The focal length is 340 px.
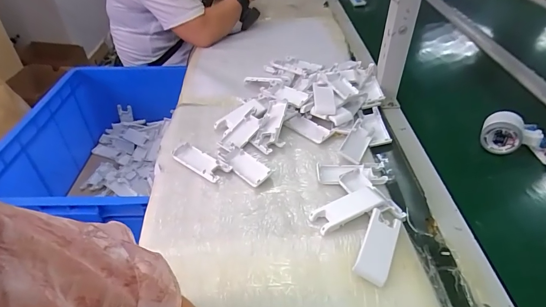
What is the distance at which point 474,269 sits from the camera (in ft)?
1.408

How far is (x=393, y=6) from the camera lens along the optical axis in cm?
64.0

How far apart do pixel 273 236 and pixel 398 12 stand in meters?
0.457

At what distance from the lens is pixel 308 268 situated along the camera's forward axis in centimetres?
41.9

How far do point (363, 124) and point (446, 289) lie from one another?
1.011ft

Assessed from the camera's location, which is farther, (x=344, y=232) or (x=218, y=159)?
(x=218, y=159)

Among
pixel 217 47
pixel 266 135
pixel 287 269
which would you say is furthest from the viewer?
pixel 217 47

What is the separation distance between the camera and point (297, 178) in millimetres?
546

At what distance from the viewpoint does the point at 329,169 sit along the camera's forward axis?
54.8 cm

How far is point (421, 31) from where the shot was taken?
1.127 m

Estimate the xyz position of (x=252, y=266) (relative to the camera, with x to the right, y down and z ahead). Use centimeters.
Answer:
(-2.5, 13.8, 41.8)

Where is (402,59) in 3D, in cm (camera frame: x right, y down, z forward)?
(25.3, -18.3, 68.5)

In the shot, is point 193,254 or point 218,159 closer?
point 193,254

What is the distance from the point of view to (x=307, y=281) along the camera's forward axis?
1.326 feet

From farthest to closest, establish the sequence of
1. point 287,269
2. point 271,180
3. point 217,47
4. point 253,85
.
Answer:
point 217,47 > point 253,85 > point 271,180 > point 287,269

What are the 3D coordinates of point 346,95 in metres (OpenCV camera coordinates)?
(0.134, -0.107, 0.639)

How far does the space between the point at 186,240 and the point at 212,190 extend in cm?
9.6

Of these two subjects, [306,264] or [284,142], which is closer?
[306,264]

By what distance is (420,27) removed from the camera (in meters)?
1.116

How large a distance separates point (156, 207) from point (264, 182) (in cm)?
16.6

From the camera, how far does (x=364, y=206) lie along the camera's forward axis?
0.474 m

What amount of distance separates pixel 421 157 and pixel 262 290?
1.209 feet

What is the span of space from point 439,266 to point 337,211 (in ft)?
0.462
